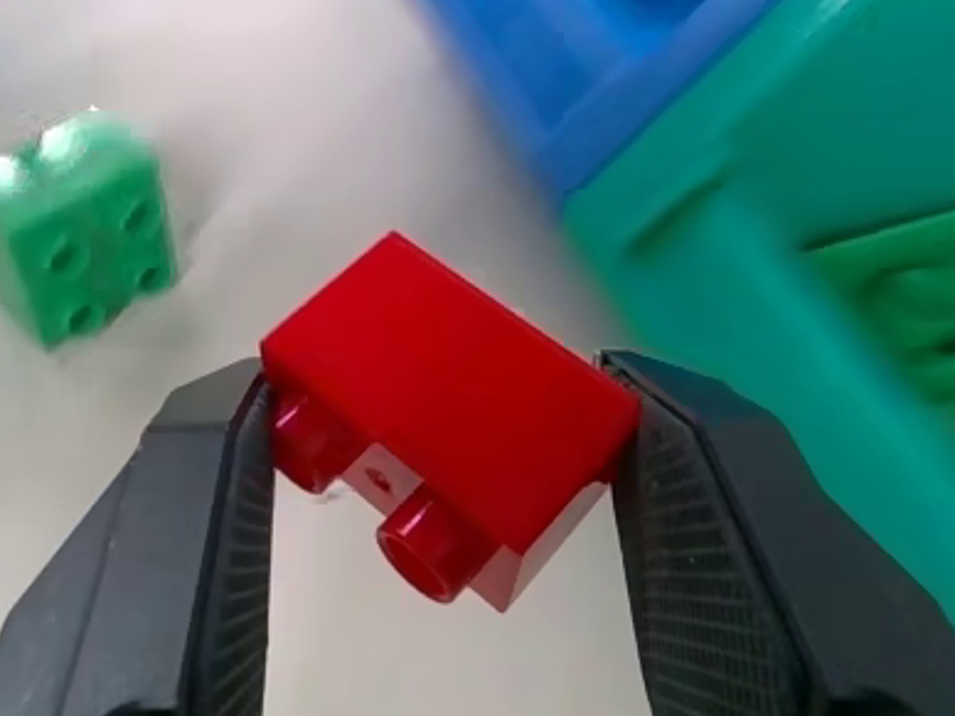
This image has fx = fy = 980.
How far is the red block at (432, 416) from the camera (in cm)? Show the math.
Actual size ≈ 2.4 cm
Endpoints: (366, 498), (516, 313)
Size in the image = √((516 - 366)² + (498 - 313)²) = 238 px
Depth = focal length · actual size / size in the image = 980 · 2.4 / 238 = 9.9 cm
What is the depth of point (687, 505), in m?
0.076
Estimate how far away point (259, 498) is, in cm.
8.5
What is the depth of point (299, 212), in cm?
22.4
